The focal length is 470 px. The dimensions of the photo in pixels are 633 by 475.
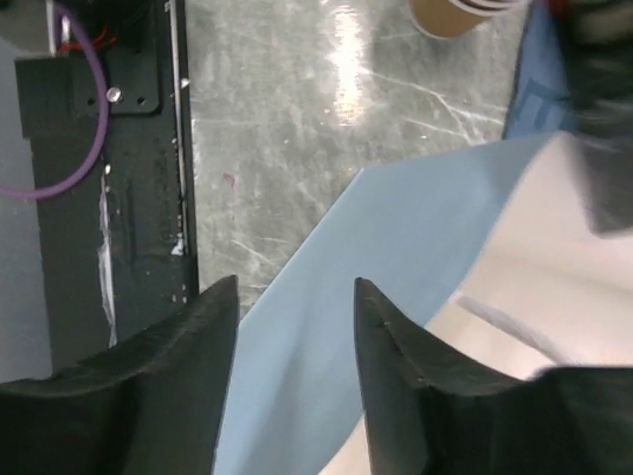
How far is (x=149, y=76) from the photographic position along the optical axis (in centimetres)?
38.3

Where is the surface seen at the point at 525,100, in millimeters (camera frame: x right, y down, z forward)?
(189, -124, 419)

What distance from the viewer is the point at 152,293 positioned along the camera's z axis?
0.402 metres

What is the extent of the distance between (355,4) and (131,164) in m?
0.238

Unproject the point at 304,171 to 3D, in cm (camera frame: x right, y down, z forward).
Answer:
(-1.1, -5.8, 41.0)

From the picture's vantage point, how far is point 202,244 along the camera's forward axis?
0.406 meters

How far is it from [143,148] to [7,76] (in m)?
0.124

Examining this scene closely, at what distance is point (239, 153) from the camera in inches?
15.88

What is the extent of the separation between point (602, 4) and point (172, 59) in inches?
14.47

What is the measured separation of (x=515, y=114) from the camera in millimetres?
419

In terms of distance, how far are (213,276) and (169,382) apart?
13.04 inches

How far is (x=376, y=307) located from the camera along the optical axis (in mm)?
118

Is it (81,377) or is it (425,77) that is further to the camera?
(425,77)

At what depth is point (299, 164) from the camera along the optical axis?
0.409 m

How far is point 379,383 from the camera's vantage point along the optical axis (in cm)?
9.9

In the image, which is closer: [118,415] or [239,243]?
[118,415]

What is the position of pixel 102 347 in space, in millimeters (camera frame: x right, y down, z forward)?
(-185, 95, 398)

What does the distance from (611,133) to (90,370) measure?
0.387ft

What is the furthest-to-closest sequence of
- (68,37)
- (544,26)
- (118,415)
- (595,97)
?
(544,26)
(68,37)
(595,97)
(118,415)

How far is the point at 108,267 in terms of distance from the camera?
395 mm

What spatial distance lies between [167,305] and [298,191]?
15.2cm

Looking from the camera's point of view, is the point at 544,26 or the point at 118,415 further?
the point at 544,26

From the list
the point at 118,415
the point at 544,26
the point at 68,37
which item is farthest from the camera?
the point at 544,26
